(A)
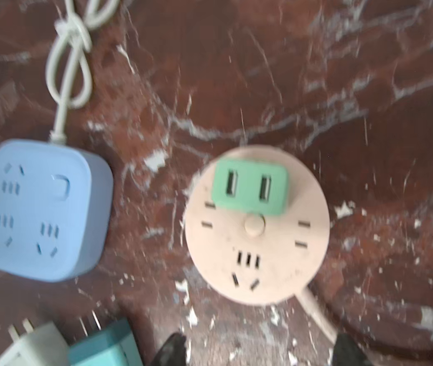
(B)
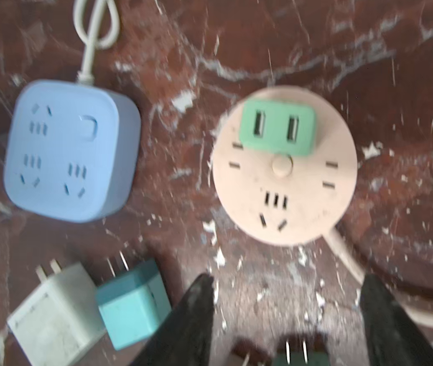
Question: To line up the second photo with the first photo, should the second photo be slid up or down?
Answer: down

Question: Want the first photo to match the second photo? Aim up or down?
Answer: down

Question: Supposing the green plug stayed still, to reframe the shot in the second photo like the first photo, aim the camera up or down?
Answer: up

